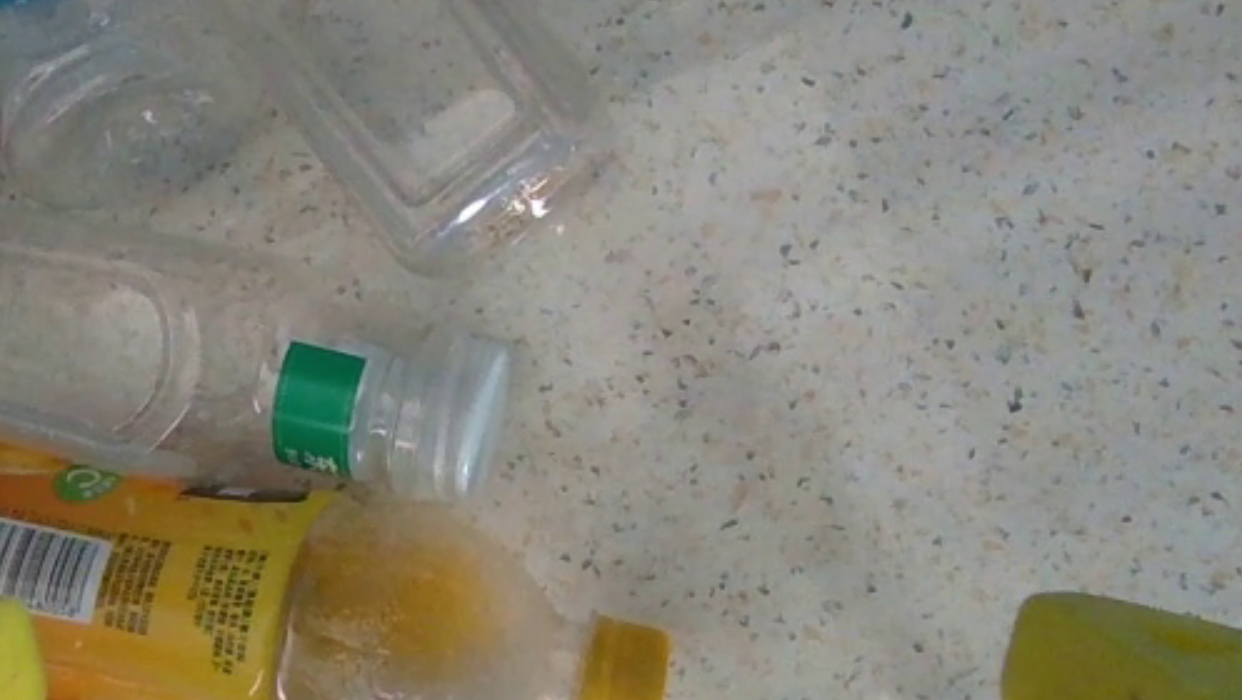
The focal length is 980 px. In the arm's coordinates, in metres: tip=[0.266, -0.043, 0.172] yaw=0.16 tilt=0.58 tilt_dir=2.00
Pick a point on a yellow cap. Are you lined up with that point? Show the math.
Yellow cap: at (618, 696)
Spot straight below the gripper: (625, 471)
Error right in the picture ~ 0.000 m
Error up in the picture ~ -0.044 m
Picture right, in the arm's axes = (cos(yaw), sin(yaw)) = (cos(0.16), sin(0.16)) = (0.987, 0.159)
Picture up, in the arm's axes = (-sin(yaw), cos(yaw)) = (-0.159, 0.987)
Move = error right * picture right + error up * picture up = 0.000 * (0.987, 0.159) + (-0.044) * (-0.159, 0.987) = (0.007, -0.043) m
New position = tip + move = (0.266, -0.043) + (0.007, -0.043) = (0.273, -0.086) m
Distance to move = sqrt(0.007**2 + (-0.043)**2) = 0.044 m
Lined up (within 0.02 m)? 0.044 >= 0.02, so no
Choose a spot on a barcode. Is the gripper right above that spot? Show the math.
Barcode: at (46, 568)
Spot straight below the gripper: (625, 471)
Error right in the picture ~ -0.124 m
Error up in the picture ~ -0.017 m
Picture right, in the arm's axes = (cos(yaw), sin(yaw)) = (cos(0.16), sin(0.16)) = (0.987, 0.159)
Picture up, in the arm's axes = (-sin(yaw), cos(yaw)) = (-0.159, 0.987)
Move = error right * picture right + error up * picture up = -0.124 * (0.987, 0.159) + (-0.017) * (-0.159, 0.987) = (-0.120, -0.036) m
New position = tip + move = (0.266, -0.043) + (-0.120, -0.036) = (0.146, -0.079) m
Distance to move = sqrt((-0.120)**2 + (-0.036)**2) = 0.125 m
Lined up (within 0.02 m)? 0.125 >= 0.02, so no
